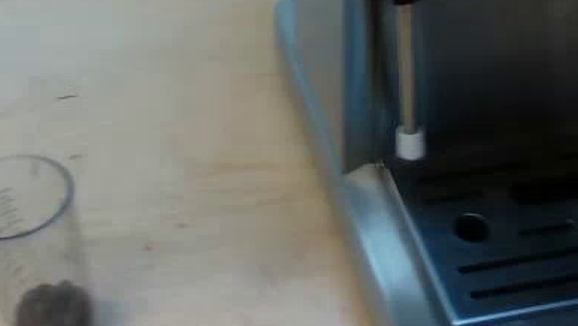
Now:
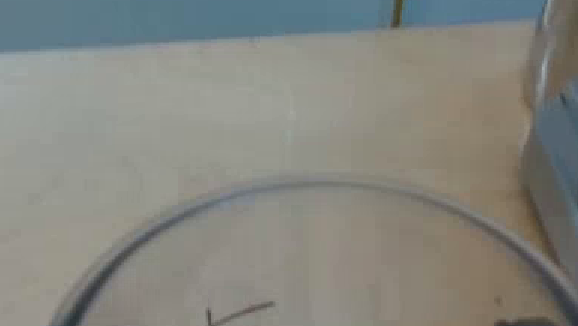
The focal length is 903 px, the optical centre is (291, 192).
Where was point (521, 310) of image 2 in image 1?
moved
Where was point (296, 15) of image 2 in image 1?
out of view
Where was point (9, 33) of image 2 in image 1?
out of view
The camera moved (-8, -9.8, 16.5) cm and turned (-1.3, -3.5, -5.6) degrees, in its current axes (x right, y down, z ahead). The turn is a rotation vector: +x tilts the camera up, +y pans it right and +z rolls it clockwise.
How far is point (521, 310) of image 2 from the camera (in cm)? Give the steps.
In image 1: it moved, so can't triangulate
Estimated depth ≈ 10.6 cm
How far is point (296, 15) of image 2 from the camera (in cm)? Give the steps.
In image 1: out of view, so can't triangulate
Estimated depth ≈ 110.1 cm
